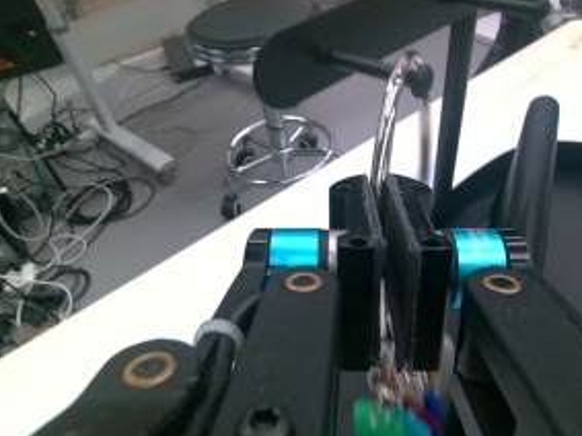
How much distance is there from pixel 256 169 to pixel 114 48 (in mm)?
645

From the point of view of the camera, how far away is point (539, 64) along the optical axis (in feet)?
1.563

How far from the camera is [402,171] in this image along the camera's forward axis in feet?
1.283

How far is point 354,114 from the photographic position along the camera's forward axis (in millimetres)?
1644

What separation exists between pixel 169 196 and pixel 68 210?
0.303 metres

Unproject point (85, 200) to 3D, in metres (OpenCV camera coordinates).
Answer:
(-0.644, -0.056, 1.481)

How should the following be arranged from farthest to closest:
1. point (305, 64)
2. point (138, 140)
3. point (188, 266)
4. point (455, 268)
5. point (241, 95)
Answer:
point (241, 95) > point (138, 140) > point (188, 266) > point (305, 64) > point (455, 268)

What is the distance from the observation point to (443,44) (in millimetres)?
1879

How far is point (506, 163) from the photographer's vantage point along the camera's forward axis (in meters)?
0.329

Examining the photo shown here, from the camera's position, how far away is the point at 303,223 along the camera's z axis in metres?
0.372

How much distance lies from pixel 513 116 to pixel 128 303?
1.229ft

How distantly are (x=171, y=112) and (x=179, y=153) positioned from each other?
0.306 meters

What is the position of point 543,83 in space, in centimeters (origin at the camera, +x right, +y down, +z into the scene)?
(26.7, -14.2, 44.2)

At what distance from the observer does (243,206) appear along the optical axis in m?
1.339

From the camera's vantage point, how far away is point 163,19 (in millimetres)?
1622

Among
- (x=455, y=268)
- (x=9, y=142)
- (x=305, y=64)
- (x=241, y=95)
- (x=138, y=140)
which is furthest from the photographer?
(x=241, y=95)

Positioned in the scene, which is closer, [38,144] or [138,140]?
[38,144]

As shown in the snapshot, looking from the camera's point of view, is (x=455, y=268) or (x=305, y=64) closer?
(x=455, y=268)

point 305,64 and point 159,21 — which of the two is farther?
point 159,21

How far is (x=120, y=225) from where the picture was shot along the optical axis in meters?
1.386

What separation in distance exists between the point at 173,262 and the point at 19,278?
1.076 meters

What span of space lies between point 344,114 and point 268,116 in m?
0.478

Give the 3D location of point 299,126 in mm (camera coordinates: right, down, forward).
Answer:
(31, -310, 1514)
